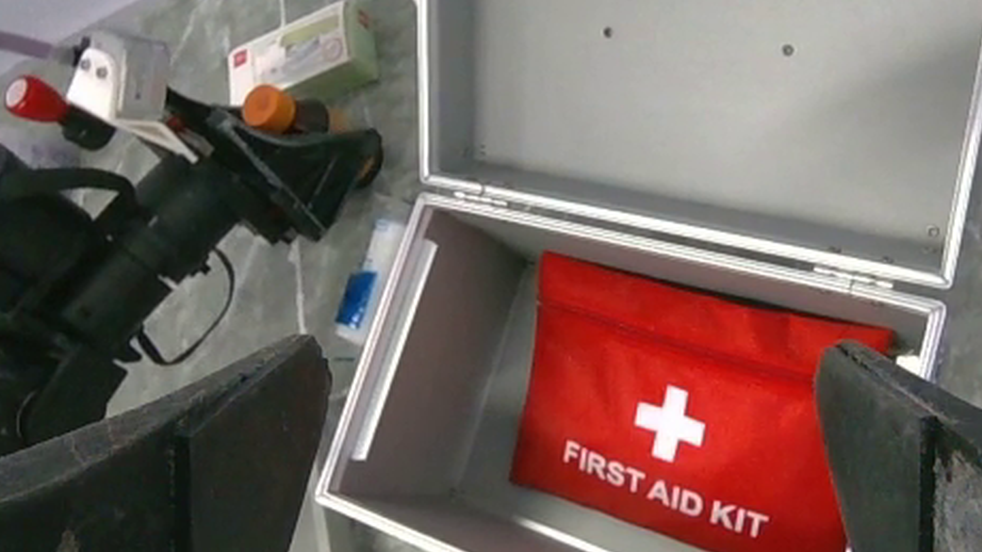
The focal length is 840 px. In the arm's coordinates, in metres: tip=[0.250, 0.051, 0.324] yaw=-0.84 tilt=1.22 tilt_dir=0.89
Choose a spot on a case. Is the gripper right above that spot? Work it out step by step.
Case: pixel (410, 393)
Spot straight below the gripper: (835, 459)
Offset right in the image ≈ -0.199 m
Offset up in the image ≈ 0.032 m
Image right, in the arm's axes = (cos(yaw), sin(yaw)) = (cos(-0.84), sin(-0.84)) = (0.667, -0.745)
Image up, in the arm's axes = (-sin(yaw), cos(yaw)) = (0.745, 0.667)
Move = offset right × image right + offset up × image up = -0.199 × (0.667, -0.745) + 0.032 × (0.745, 0.667) = (-0.109, 0.170) m
Target = tip + move = (0.250, 0.051) + (-0.109, 0.170) = (0.141, 0.221) m
Length of the move = √((-0.109)² + 0.170²) = 0.202 m
Lined up (within 0.02 m)? 0.202 ≥ 0.02, so no
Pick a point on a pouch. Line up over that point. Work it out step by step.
Pouch: pixel (697, 416)
Spot straight below the gripper: (835, 459)
Offset right in the image ≈ -0.057 m
Offset up in the image ≈ 0.019 m
Image right, in the arm's axes = (cos(yaw), sin(yaw)) = (cos(-0.84), sin(-0.84)) = (0.667, -0.745)
Image up, in the arm's axes = (-sin(yaw), cos(yaw)) = (0.745, 0.667)
Move = offset right × image right + offset up × image up = -0.057 × (0.667, -0.745) + 0.019 × (0.745, 0.667) = (-0.024, 0.055) m
Target = tip + move = (0.250, 0.051) + (-0.024, 0.055) = (0.226, 0.106) m
Length of the move = √((-0.024)² + 0.055²) = 0.060 m
Lined up already (within 0.02 m)? 0.060 ≥ 0.02, so no
